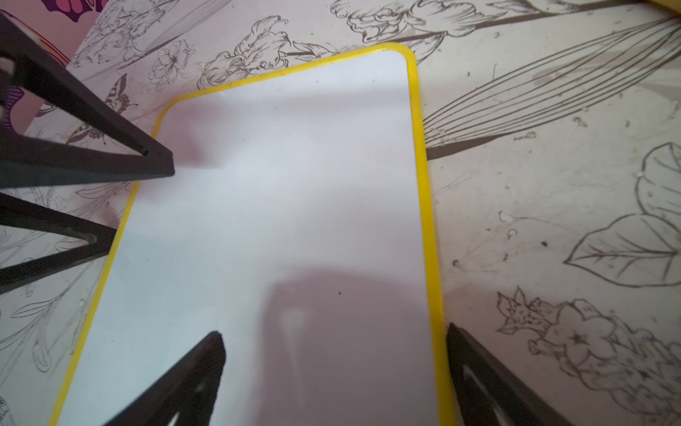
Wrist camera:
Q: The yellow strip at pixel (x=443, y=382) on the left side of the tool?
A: no
